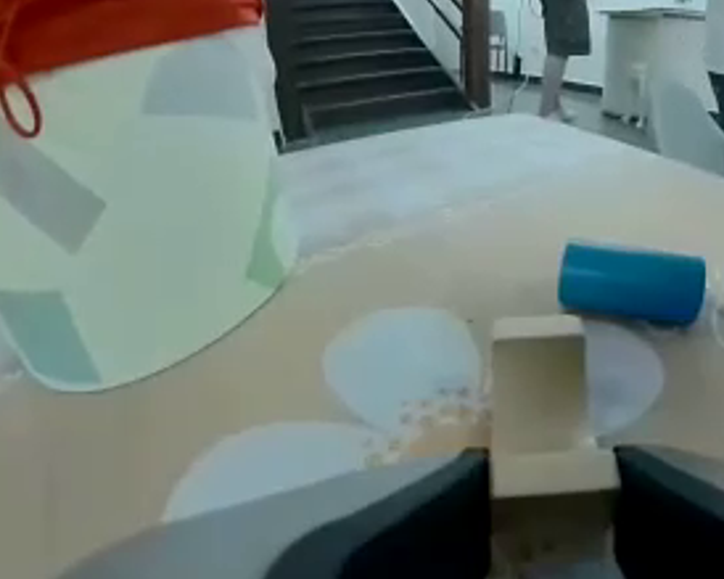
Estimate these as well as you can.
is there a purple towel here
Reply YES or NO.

NO

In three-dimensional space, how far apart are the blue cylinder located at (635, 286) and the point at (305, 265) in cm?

My estimate is 17.7 cm.

